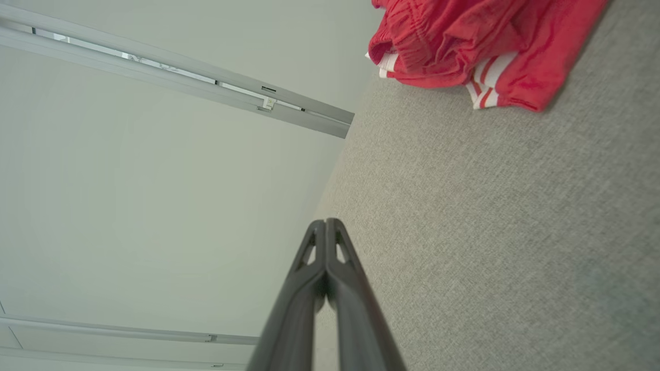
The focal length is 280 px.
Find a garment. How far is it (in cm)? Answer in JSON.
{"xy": [445, 42], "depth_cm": 15.1}
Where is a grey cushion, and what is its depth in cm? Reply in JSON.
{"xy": [508, 206], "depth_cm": 15.7}
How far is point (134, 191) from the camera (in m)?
0.791
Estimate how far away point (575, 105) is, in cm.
13.4
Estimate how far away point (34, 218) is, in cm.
79.4
